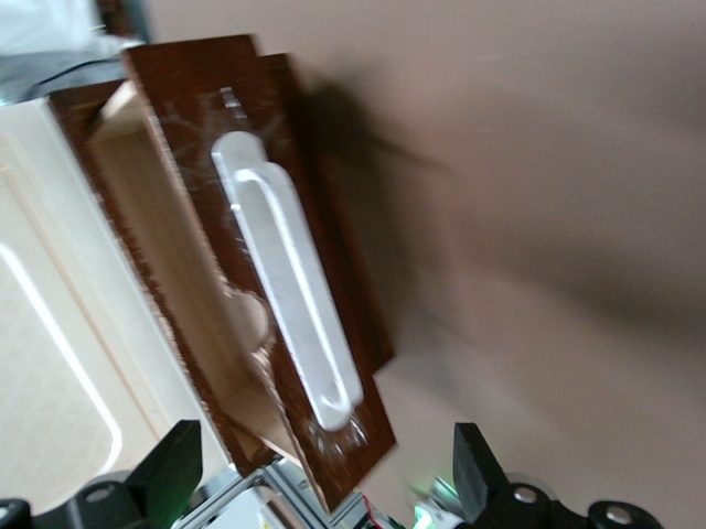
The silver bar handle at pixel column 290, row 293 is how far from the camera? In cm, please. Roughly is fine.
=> roughly 26 cm
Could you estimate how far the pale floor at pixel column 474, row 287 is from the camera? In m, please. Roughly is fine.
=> roughly 0.38 m
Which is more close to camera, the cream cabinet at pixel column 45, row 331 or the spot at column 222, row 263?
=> the spot at column 222, row 263
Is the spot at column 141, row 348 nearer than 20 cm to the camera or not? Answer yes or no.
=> no
